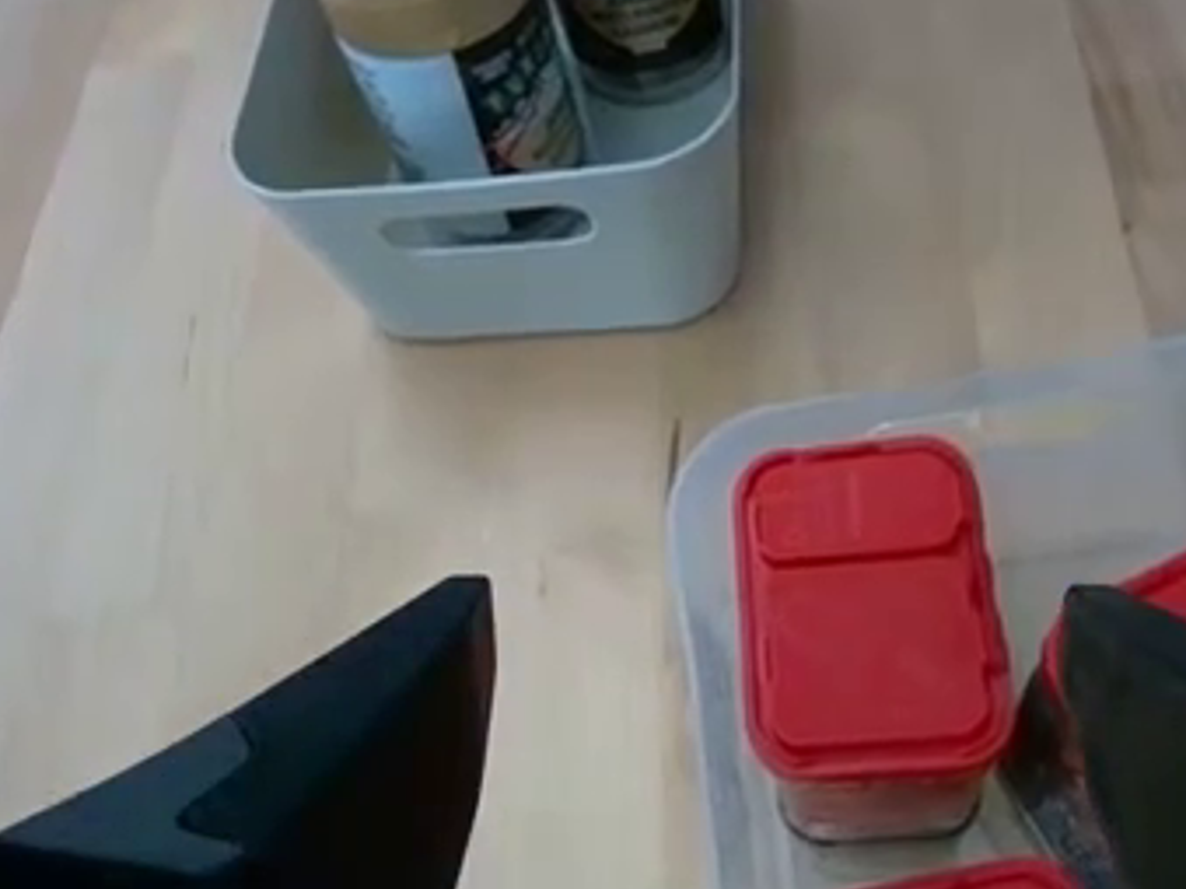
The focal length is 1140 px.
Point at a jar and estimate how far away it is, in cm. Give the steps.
Pixel: (872, 652)
Opposite edges: (743, 648), (998, 631)
Apparent size = sqrt((998 - 743)^2 + (648 - 631)^2) = 256 px
True size: about 4.7 cm
Depth = focal length * true size / apparent size = 1140 * 4.7 / 256 = 20.9 cm
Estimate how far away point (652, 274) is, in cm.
32.1
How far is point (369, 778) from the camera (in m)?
0.074
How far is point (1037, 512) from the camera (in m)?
0.306
